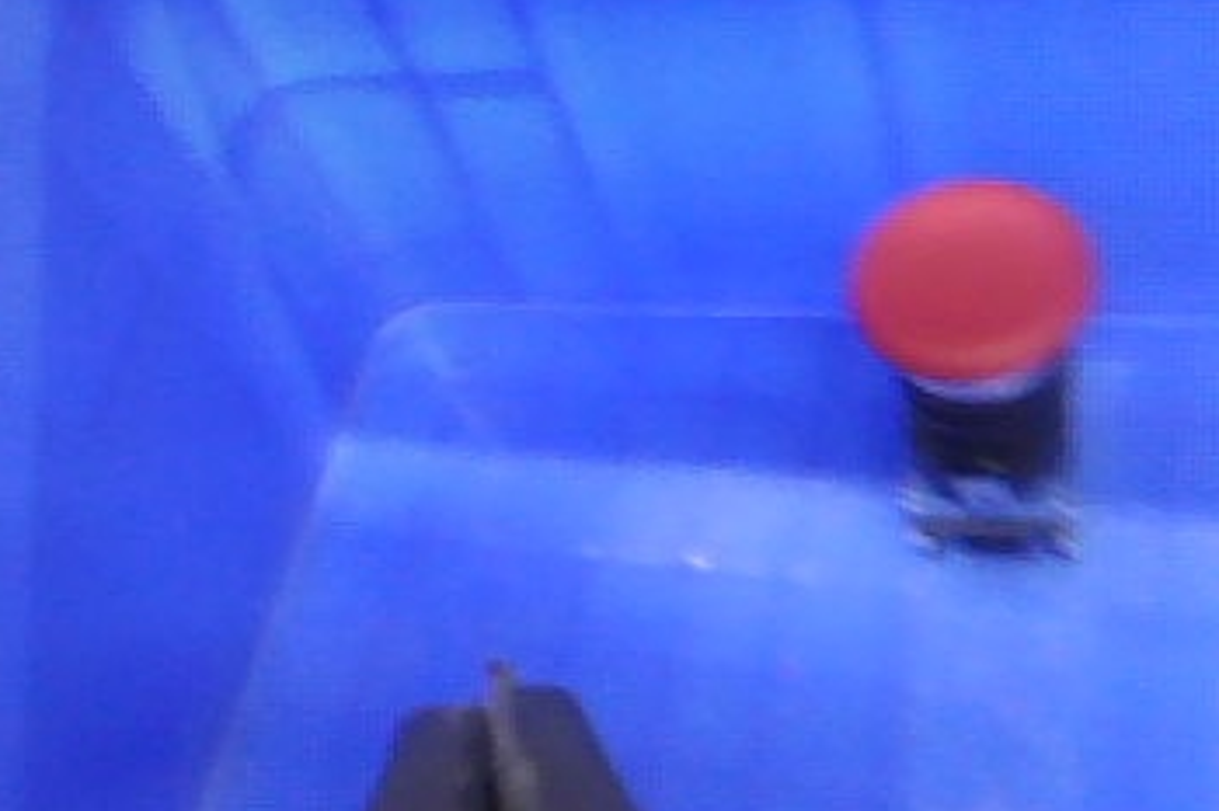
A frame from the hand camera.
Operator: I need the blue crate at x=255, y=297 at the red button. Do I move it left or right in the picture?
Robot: right
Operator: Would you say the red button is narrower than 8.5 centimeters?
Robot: Yep
